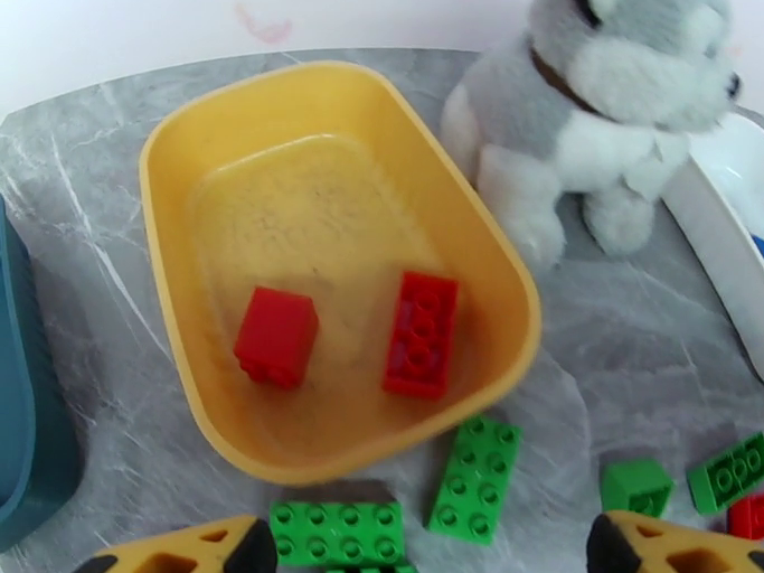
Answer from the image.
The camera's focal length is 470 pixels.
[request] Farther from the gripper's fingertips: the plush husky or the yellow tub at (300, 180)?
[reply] yellow tub
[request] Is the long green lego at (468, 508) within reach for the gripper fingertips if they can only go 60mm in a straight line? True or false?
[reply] False
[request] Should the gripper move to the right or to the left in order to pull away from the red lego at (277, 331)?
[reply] right
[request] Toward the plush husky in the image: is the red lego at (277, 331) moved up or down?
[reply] up
